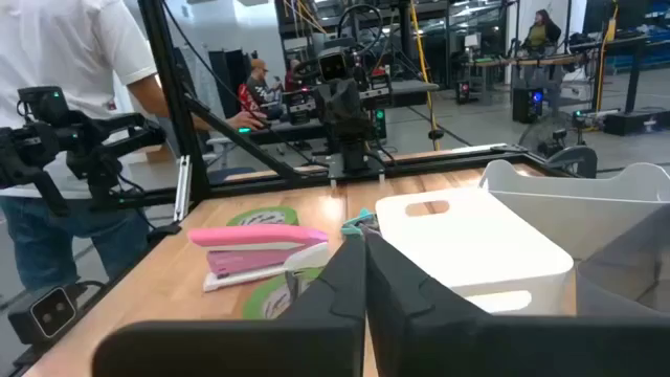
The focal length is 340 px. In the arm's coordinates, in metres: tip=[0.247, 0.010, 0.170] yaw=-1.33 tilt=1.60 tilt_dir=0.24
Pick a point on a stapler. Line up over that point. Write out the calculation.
Stapler: pixel (254, 251)
Going straight down, the gripper lands: below the picture
Gap right in the picture: about -0.126 m
Gap up in the picture: about 0.282 m
Picture right, in the arm's axes = (cos(yaw), sin(yaw)) = (cos(-1.33), sin(-1.33)) = (0.238, -0.971)
Picture up, in the arm's axes = (-sin(yaw), cos(yaw)) = (0.971, 0.238)
Move = gap right * picture right + gap up * picture up = -0.126 * (0.238, -0.971) + 0.282 * (0.971, 0.238) = (0.244, 0.189) m
New position = tip + move = (0.247, 0.010) + (0.244, 0.189) = (0.491, 0.199) m
Length of the move = sqrt(0.244^2 + 0.189^2) = 0.309 m
Lined up to begin with (within 0.02 m)? 0.309 >= 0.02, so no
